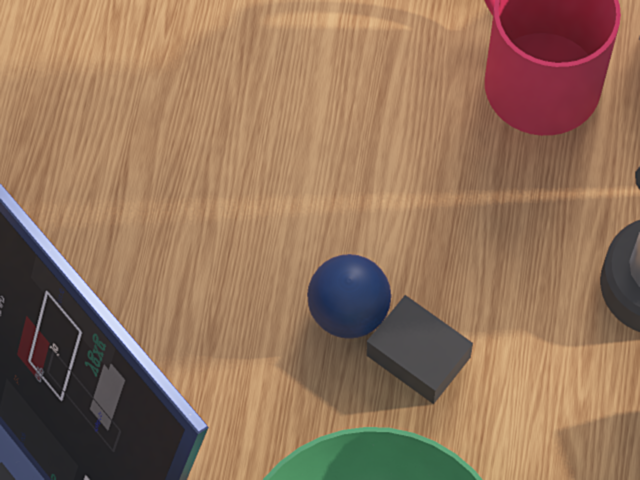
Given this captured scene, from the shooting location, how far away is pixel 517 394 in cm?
121.7

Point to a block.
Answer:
(419, 349)

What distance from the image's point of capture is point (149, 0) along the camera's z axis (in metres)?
1.34

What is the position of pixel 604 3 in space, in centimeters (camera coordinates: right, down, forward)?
(19.6, -16.3, 124.2)

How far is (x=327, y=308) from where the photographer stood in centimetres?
119.4

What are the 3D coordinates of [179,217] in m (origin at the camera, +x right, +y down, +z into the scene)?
(-0.099, -0.016, 1.274)

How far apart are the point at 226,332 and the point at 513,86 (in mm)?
260

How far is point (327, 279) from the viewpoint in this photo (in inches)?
47.07

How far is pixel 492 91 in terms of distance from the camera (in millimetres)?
1285

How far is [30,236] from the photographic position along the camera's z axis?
41.49 inches

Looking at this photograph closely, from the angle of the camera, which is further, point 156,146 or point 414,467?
point 156,146

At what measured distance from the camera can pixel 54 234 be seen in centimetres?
127.0

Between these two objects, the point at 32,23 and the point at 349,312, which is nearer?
the point at 349,312

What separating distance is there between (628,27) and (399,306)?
0.949 ft

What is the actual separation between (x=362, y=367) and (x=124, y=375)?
0.23 meters

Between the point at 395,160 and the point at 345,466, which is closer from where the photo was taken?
the point at 345,466

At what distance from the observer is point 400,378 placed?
121.9 centimetres

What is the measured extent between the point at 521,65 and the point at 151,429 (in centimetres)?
36.8
